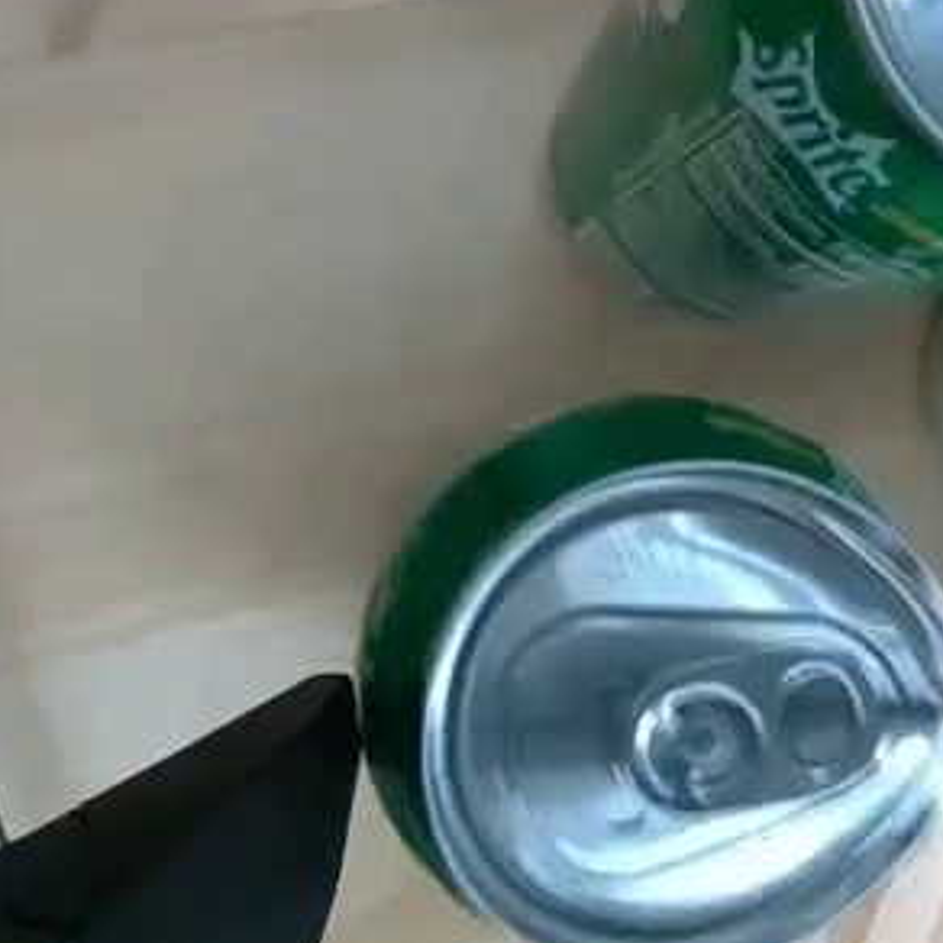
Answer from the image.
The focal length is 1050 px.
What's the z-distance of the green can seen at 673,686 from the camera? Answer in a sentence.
Seen from the camera, the green can seen at 673,686 lies at a depth of 10.3 centimetres.
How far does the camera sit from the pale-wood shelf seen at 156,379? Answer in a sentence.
Measured from the camera, the pale-wood shelf seen at 156,379 is 19.7 centimetres away.
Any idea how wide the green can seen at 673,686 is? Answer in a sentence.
The real width of the green can seen at 673,686 is roughly 5.7 centimetres.
